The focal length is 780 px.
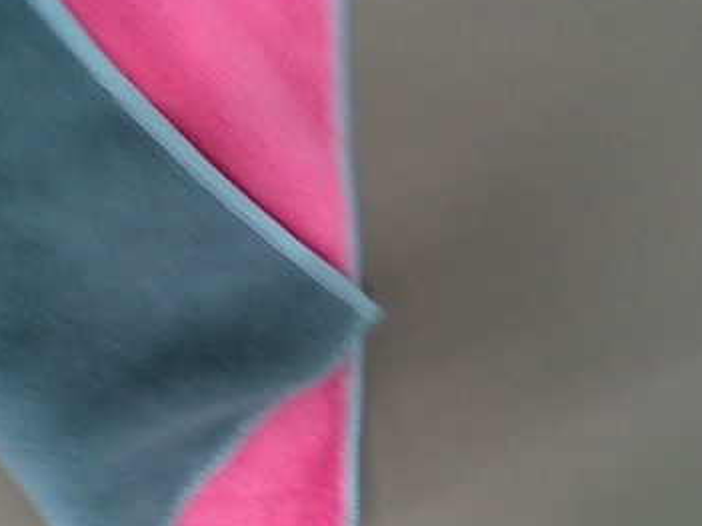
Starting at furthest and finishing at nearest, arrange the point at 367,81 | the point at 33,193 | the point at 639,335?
1. the point at 639,335
2. the point at 367,81
3. the point at 33,193

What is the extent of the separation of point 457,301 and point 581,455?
84mm

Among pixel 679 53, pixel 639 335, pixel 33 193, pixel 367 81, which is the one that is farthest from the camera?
pixel 639 335

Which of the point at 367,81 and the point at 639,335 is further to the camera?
the point at 639,335

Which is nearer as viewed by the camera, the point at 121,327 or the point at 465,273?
the point at 121,327

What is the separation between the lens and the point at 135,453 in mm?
243

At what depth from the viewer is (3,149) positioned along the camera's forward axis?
209mm

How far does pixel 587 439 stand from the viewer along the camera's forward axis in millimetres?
294

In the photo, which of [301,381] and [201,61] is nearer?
[201,61]

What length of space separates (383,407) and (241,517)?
0.207 feet

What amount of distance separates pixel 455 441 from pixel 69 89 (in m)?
0.174

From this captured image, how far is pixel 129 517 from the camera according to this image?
249 mm

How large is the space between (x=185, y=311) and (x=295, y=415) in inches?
2.10

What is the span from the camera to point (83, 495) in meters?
0.242

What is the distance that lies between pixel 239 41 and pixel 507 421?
160mm

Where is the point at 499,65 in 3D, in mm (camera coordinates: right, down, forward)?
(43, -58, 244)

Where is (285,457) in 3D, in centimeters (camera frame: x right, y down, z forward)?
(-2.3, 6.7, 26.0)

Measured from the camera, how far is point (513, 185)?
0.844 feet

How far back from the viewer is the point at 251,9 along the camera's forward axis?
219 mm

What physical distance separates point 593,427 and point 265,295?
136 millimetres

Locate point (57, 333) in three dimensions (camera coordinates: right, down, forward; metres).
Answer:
(-0.089, 0.021, 0.226)

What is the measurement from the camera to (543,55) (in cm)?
24.7

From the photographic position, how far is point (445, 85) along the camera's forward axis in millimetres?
241
